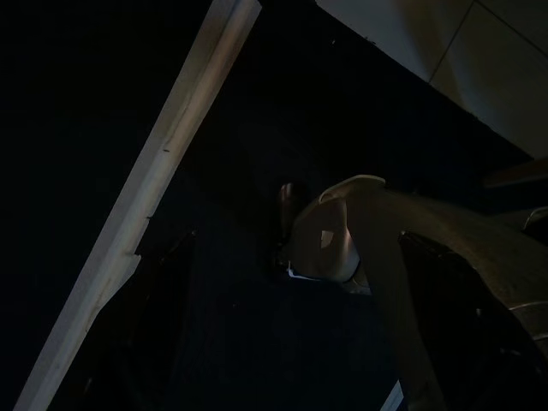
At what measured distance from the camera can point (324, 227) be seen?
1.005 feet

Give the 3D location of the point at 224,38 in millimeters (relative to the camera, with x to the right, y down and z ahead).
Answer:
(-79, -255, 541)

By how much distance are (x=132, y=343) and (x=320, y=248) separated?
0.25 metres

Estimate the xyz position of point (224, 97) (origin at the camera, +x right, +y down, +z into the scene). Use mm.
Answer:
(-81, -167, 550)

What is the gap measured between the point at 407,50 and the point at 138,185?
0.52m

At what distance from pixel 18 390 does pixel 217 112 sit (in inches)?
19.41

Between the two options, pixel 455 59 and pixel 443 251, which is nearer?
pixel 443 251

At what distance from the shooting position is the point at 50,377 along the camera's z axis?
492 mm

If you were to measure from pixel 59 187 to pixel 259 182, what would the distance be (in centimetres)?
29.4

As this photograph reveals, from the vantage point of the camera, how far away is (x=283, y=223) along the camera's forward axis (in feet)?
1.95

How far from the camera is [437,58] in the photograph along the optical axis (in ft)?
2.12

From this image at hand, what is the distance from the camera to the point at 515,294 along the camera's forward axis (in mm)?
117

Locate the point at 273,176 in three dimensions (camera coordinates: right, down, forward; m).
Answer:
(-0.004, -0.045, 0.591)

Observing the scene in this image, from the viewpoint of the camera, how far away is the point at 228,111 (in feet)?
1.81

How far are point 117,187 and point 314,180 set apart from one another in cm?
31.6

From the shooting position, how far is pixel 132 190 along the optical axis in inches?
20.45

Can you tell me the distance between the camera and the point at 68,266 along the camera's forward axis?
19.67 inches

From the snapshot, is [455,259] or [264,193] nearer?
[455,259]

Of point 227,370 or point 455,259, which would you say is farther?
point 227,370

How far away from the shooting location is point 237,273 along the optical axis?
0.59 meters

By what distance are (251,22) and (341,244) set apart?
16.93 inches
